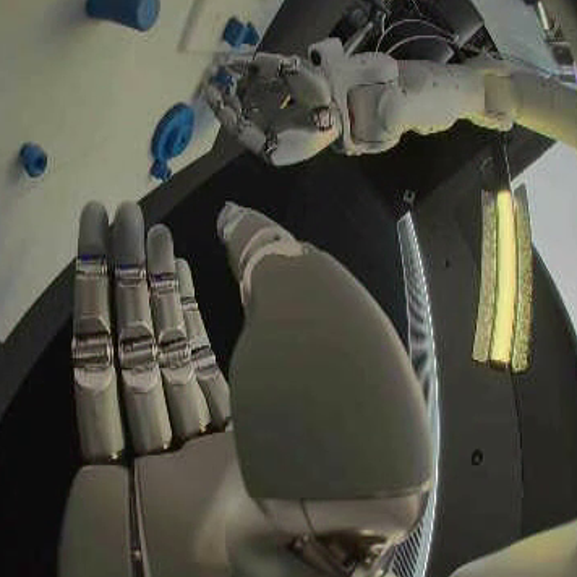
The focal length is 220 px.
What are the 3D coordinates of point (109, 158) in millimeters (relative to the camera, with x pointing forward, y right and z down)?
(138, -153, -97)

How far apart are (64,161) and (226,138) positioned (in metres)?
0.386

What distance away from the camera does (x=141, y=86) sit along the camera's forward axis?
0.403 feet

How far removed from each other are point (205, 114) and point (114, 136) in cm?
16.6

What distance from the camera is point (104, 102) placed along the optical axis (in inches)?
3.86

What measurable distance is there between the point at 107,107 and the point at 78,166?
4.3cm

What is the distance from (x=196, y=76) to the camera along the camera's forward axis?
0.601 ft

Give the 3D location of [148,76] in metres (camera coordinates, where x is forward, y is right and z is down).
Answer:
(0.123, -0.106, -0.143)

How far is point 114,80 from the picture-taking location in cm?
9.4

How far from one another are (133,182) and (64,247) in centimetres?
10.1

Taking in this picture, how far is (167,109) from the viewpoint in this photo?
17.7cm

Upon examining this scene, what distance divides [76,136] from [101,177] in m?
0.056

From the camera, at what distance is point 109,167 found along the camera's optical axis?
14.5 centimetres

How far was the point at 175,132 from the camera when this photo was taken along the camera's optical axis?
0.202 metres

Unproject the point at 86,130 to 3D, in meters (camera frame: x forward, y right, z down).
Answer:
(0.096, -0.137, -0.095)

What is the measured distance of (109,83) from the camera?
0.091 m

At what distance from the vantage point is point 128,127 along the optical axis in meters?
0.139
